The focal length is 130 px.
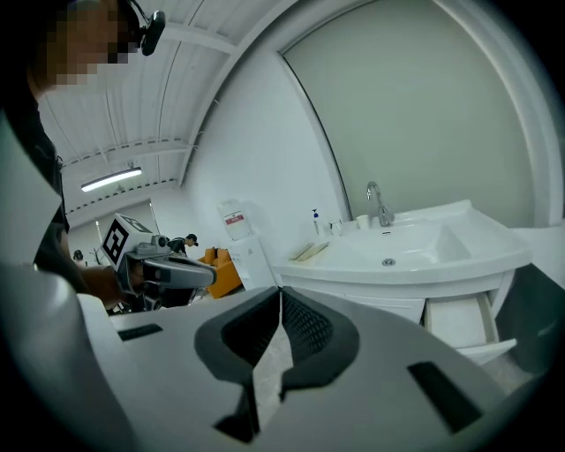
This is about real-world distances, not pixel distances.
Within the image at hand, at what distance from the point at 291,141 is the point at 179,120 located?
209.1cm

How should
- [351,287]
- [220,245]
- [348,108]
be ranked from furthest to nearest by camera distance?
[220,245] → [348,108] → [351,287]

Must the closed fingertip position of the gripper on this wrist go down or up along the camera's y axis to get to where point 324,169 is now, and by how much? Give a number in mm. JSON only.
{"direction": "up", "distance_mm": 409}

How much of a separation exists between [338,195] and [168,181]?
14.846 ft

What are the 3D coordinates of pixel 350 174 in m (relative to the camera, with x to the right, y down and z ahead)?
(0.498, -0.352, 0.881)

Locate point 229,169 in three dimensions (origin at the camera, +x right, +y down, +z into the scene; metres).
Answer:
(-0.692, -0.690, 1.588)

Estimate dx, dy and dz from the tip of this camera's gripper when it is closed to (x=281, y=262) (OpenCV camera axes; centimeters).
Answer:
(-0.1, 16.0, 58.3)

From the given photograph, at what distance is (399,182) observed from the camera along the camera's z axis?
68.4cm

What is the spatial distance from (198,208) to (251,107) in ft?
9.06

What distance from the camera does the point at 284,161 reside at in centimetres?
103.3

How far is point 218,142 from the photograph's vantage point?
1.60 metres

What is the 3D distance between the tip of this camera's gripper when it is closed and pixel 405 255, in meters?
0.67

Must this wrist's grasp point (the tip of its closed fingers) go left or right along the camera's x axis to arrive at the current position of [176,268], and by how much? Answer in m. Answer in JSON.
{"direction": "left", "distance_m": 0.140}

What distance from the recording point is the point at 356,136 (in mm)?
768

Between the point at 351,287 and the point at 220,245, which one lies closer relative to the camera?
the point at 351,287

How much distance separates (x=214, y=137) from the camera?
1.63 m

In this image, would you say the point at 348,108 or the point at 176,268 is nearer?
the point at 176,268

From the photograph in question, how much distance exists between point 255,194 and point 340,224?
36.70 inches

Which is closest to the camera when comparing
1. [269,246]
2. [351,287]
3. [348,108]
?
[351,287]

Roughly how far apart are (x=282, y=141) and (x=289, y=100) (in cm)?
34.1

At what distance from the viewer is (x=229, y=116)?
1302 mm

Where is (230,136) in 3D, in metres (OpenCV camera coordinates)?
(-0.625, -1.039, 1.387)

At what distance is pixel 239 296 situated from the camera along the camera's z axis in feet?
0.29

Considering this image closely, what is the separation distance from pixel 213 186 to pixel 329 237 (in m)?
2.02

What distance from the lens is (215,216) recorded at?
90.88 inches

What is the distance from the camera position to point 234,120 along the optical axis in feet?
4.18

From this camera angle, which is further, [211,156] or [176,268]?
[211,156]
